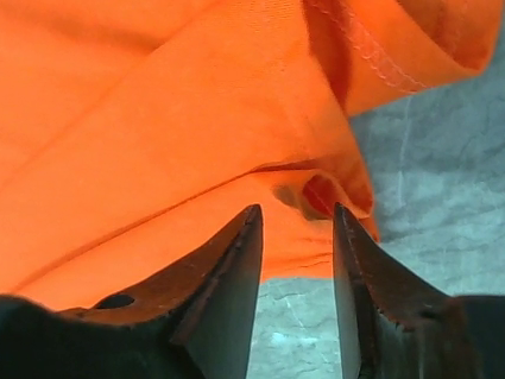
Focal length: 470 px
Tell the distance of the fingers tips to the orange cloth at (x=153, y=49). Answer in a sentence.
The gap between the jaw tips and the orange cloth at (x=153, y=49) is about 2.9 inches.
